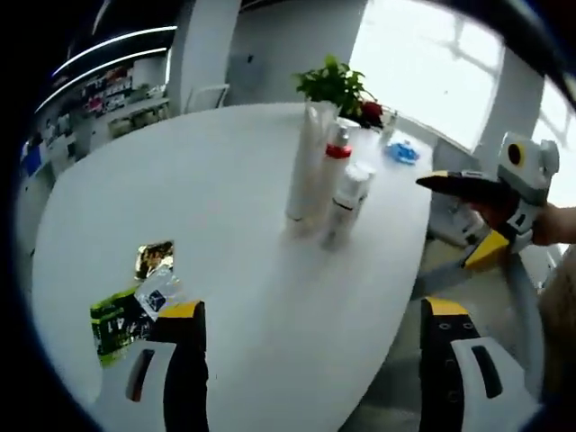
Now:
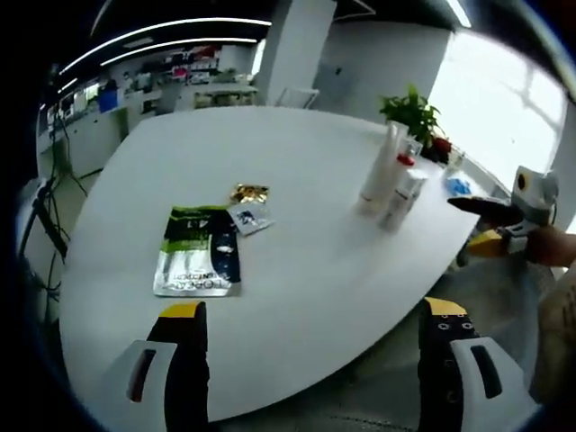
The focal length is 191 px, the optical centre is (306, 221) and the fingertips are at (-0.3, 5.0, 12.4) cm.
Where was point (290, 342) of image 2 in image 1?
out of view
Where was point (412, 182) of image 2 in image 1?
[356, 184]
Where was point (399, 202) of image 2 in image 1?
[342, 216]
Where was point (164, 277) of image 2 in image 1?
out of view
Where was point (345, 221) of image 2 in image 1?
[275, 259]
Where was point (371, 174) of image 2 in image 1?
[294, 184]
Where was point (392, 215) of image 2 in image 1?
[337, 232]
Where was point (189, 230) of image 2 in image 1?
[112, 336]
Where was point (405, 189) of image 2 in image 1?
[347, 196]
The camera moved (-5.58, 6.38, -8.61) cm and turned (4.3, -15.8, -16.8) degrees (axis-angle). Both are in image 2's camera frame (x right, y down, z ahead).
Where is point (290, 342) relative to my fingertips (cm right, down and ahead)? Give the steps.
In image 1: out of view, so can't triangulate
Estimated depth: about 17.0 cm
Right of the camera: about -1.7 cm
Down from the camera: about 12.6 cm
From the fingertips = (right, down, depth) - fingertips = (-1.7, 12.6, 17.0) - (-0.3, 5.0, 12.4) = (-1.4, 7.6, 4.6) cm
Between the fingers? no
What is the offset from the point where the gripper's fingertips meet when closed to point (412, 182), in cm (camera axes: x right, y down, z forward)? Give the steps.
In image 1: (356, 184)
Lens distortion: too large to triangulate
Estimated depth: about 27.3 cm
Right of the camera: about 17.3 cm
Down from the camera: about -6.4 cm
From the fingertips = (right, down, depth) - fingertips = (17.3, -6.4, 27.3) - (-0.3, 5.0, 12.4) = (17.6, -11.4, 14.9) cm
Between the fingers? no
